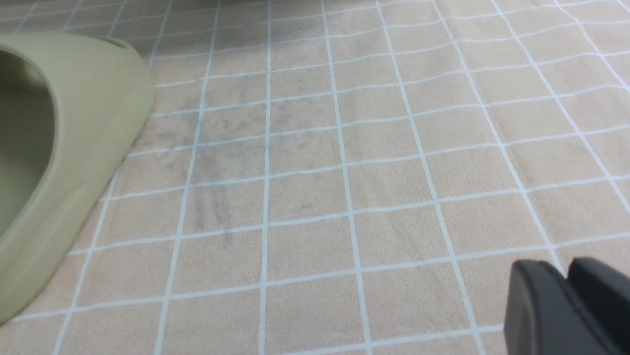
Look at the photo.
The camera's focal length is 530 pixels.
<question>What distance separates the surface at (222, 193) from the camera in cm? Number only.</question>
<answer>32.5</answer>
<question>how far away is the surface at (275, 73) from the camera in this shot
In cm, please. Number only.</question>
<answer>41.3</answer>
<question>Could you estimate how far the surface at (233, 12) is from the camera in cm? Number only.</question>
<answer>49.5</answer>
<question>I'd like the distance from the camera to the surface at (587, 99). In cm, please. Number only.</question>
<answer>34.1</answer>
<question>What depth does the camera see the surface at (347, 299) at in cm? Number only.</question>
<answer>25.8</answer>
